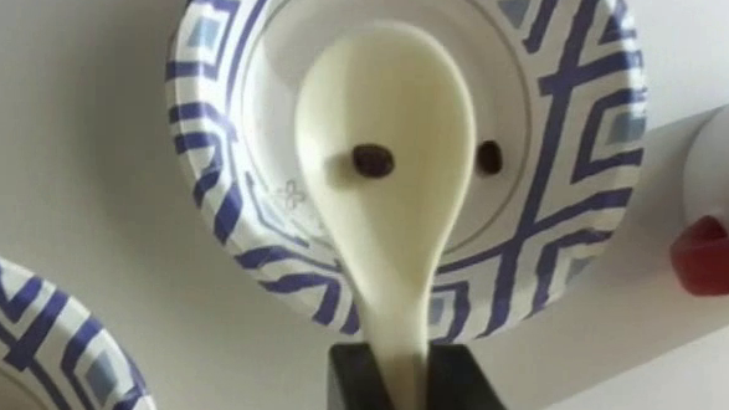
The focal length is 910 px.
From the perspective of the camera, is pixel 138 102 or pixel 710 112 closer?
pixel 138 102

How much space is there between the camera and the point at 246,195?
26.6 centimetres

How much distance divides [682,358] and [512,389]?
2.55 inches

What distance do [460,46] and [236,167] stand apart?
0.098 m

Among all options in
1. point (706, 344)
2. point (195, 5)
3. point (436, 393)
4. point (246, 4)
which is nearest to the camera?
point (436, 393)

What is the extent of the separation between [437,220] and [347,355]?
33 millimetres

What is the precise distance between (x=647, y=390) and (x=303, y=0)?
177 mm

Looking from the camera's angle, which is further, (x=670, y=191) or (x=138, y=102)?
(x=670, y=191)

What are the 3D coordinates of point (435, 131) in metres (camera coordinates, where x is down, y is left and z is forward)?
(-0.014, -0.013, 0.181)

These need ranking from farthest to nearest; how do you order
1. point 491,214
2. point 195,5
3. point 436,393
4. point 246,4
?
point 491,214, point 246,4, point 195,5, point 436,393

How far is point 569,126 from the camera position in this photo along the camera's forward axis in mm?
308

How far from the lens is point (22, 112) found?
0.906ft

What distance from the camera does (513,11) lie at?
0.315 metres

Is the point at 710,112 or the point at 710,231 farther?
the point at 710,112

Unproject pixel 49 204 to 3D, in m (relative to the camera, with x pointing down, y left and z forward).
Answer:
(-0.001, 0.098, 0.274)

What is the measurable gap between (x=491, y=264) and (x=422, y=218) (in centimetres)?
12.2

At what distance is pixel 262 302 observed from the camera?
290mm

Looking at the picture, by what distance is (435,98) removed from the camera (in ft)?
0.600

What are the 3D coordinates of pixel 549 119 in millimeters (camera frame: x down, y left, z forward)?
(-27, -59, 312)

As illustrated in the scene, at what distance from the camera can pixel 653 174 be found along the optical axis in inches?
13.47

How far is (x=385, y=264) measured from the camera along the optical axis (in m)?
0.172

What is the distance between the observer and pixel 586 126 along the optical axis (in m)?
0.306

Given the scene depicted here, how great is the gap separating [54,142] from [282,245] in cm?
8.1
